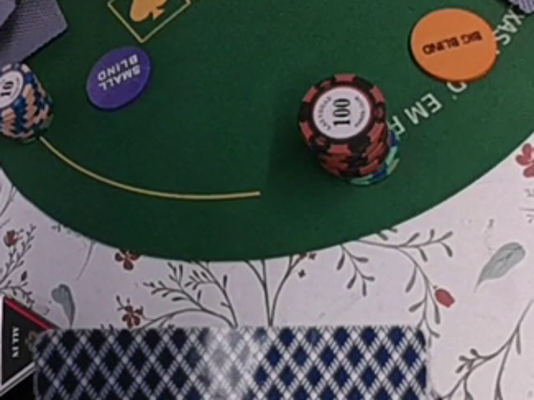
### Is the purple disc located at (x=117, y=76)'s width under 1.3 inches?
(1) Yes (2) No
2

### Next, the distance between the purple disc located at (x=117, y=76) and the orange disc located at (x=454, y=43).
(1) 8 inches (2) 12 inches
1

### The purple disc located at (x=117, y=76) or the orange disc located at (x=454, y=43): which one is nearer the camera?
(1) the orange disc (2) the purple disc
1

